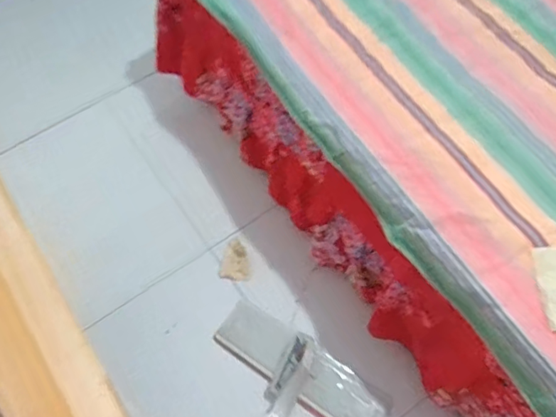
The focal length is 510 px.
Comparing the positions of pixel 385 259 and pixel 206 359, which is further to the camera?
pixel 206 359

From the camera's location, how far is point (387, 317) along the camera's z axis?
1.092 m

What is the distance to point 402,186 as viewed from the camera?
914mm

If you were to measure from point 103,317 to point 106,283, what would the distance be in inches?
3.40

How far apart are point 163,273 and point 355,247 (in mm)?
516

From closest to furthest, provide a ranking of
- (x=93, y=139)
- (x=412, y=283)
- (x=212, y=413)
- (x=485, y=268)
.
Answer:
(x=485, y=268) → (x=412, y=283) → (x=212, y=413) → (x=93, y=139)

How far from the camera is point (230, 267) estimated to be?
1.328m

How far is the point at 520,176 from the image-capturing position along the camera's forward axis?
0.886 m

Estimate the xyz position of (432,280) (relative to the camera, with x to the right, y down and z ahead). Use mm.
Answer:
(264, 123, 878)

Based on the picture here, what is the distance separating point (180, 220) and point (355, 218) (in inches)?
22.17

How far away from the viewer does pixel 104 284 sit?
1288 millimetres

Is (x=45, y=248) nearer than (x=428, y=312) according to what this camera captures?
No

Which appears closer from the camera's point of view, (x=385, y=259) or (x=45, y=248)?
(x=385, y=259)

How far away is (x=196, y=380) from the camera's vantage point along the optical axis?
4.065 feet

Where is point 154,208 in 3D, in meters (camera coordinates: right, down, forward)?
(-0.339, -0.001, 1.415)

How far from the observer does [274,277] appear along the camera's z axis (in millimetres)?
1320

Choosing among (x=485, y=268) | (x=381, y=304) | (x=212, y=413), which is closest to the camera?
(x=485, y=268)

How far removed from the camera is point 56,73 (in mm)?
1794

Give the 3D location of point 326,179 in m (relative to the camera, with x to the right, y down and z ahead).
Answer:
(0.099, -0.059, 1.047)

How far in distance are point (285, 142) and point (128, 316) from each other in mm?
576

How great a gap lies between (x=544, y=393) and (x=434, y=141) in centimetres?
44.0

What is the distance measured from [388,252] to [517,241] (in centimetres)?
23.4

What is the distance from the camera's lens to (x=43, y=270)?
77.2 cm
